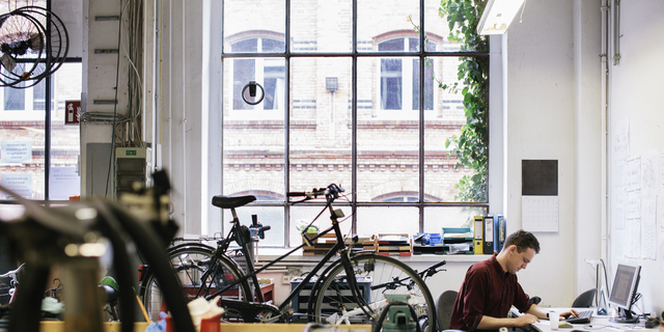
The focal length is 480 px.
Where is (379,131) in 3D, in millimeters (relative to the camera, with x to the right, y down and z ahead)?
(483, -356, 4934)

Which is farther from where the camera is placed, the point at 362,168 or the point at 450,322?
the point at 362,168

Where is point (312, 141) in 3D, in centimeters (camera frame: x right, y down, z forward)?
(-20, -25, 495)

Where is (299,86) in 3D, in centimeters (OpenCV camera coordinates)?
(-34, -82, 496)

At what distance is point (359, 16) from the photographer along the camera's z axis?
4.95 metres

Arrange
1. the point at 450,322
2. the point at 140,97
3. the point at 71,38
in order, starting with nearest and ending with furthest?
the point at 450,322, the point at 140,97, the point at 71,38

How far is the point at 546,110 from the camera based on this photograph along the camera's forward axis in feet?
14.8

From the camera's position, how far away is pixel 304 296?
13.0 feet

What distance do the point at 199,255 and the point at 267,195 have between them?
0.99 metres

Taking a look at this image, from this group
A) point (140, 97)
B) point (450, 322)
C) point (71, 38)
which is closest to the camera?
point (450, 322)

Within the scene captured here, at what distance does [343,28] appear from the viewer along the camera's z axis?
4961mm

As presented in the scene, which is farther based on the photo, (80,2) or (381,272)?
(80,2)

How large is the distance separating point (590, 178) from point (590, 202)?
0.69ft

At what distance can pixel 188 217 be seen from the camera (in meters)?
4.72

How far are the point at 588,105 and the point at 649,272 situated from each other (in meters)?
1.57

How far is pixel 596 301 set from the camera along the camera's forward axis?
4.14 meters

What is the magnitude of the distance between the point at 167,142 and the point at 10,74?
1.72 metres

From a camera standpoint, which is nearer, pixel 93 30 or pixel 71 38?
pixel 93 30

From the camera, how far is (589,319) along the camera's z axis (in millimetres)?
3062

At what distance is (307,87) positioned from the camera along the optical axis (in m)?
4.95

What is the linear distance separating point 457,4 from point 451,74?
27.3 inches

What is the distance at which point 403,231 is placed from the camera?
4902 millimetres

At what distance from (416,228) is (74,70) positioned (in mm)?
4061
